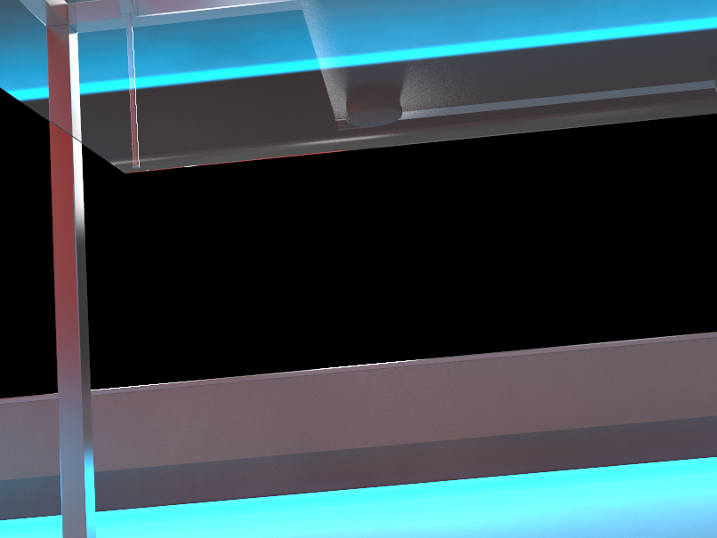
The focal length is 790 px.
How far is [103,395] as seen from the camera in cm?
153

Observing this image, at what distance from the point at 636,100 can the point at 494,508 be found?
30.2 inches

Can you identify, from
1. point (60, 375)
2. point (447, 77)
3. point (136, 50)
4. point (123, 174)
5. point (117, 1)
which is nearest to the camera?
point (117, 1)

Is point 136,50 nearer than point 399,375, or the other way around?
point 136,50

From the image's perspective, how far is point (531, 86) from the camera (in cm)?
70

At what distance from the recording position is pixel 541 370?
58.3 inches

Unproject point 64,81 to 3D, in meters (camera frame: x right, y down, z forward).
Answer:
(-0.22, -0.14, 0.60)

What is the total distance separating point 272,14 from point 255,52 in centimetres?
6

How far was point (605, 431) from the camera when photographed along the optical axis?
1651 mm

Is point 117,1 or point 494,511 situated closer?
point 117,1

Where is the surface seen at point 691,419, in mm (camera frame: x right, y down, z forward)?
(698, 315, 1642)

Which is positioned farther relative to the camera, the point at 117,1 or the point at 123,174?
the point at 123,174

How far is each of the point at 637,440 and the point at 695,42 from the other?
1193mm

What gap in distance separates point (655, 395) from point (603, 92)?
892mm

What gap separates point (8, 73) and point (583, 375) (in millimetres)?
1172

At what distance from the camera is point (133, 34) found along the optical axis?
21.0 inches

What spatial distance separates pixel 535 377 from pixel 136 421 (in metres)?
0.76

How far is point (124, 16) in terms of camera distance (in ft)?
1.66

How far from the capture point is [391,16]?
54cm

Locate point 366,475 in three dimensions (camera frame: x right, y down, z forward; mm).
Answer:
(18, 435, 1673)

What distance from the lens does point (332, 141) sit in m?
0.81

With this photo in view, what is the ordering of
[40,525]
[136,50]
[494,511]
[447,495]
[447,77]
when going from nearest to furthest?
1. [136,50]
2. [447,77]
3. [494,511]
4. [447,495]
5. [40,525]

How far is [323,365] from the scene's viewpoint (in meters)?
2.31
